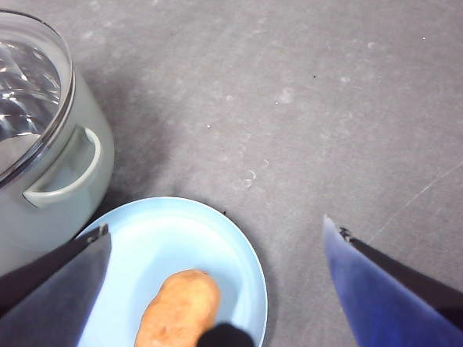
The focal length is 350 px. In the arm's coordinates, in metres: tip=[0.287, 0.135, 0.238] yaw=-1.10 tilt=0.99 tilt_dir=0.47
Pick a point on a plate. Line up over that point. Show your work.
Plate: at (158, 237)
Going straight down, the gripper lands at: (215, 337)
Error right in the image ≈ -0.061 m
Error up in the image ≈ 0.095 m
Image right, in the arm's axes = (cos(yaw), sin(yaw)) = (cos(-1.10), sin(-1.10)) = (0.454, -0.891)
Image up, in the arm's axes = (-sin(yaw), cos(yaw)) = (0.891, 0.454)
Move = error right × image right + error up × image up = -0.061 × (0.454, -0.891) + 0.095 × (0.891, 0.454) = (0.057, 0.097) m
Goal = tip + move = (0.287, 0.135) + (0.057, 0.097) = (0.344, 0.232) m
Length of the move = √(0.057² + 0.097²) = 0.113 m
Lined up to begin with (within 0.02 m)? 0.113 ≥ 0.02, so no
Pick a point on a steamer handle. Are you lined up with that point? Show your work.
Steamer handle: at (69, 171)
Going straight down, the gripper lands at: (215, 337)
Error right in the image ≈ -0.124 m
Error up in the image ≈ 0.110 m
Image right, in the arm's axes = (cos(yaw), sin(yaw)) = (cos(-1.10), sin(-1.10)) = (0.454, -0.891)
Image up, in the arm's axes = (-sin(yaw), cos(yaw)) = (0.891, 0.454)
Move = error right × image right + error up × image up = -0.124 × (0.454, -0.891) + 0.110 × (0.891, 0.454) = (0.042, 0.160) m
Goal = tip + move = (0.287, 0.135) + (0.042, 0.160) = (0.329, 0.295) m
Length of the move = √(0.042² + 0.160²) = 0.165 m
Lined up (within 0.02 m)? 0.165 ≥ 0.02, so no
